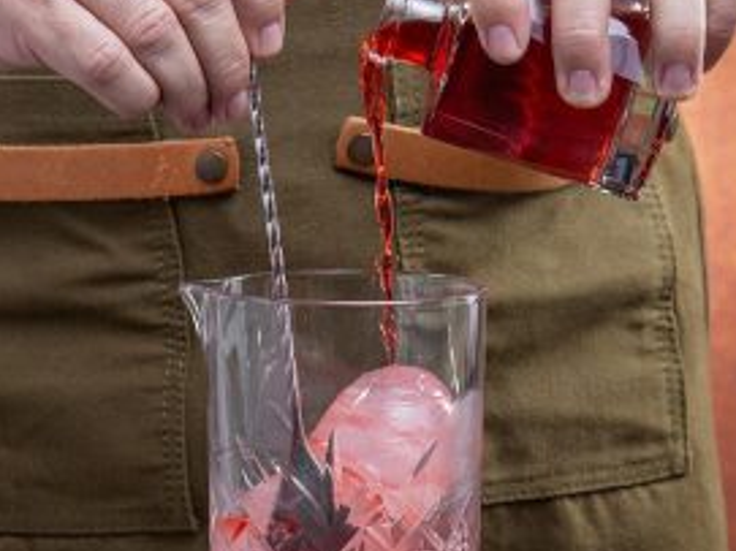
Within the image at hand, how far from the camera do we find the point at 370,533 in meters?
1.00

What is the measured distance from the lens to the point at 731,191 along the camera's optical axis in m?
3.02

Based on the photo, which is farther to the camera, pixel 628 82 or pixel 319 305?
pixel 628 82

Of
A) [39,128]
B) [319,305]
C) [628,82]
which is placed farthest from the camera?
[39,128]

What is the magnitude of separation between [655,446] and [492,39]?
512mm

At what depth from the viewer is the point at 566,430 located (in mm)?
1542

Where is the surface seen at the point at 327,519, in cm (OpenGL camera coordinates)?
(-2, -10, -100)

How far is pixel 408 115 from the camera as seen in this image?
5.08 feet

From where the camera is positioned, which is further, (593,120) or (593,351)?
(593,351)

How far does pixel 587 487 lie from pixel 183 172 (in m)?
0.31

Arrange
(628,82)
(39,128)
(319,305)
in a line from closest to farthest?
(319,305) → (628,82) → (39,128)

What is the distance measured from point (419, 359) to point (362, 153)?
0.50 meters

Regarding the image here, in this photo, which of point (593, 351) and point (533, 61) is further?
point (593, 351)

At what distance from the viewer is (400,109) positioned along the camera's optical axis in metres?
1.55

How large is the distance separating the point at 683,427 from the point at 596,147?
17.2 inches

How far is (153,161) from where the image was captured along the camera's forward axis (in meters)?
1.49

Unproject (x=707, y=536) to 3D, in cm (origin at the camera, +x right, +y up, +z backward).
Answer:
(21, -16, -161)

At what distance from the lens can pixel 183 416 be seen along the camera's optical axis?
1.50 m

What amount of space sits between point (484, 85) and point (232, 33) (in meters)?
0.12

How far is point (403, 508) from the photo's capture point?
1.00m

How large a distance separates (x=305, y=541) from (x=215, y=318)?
98mm

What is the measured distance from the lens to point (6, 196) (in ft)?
4.89

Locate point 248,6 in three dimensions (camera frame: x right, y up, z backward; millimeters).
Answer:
(-54, 122, -1172)
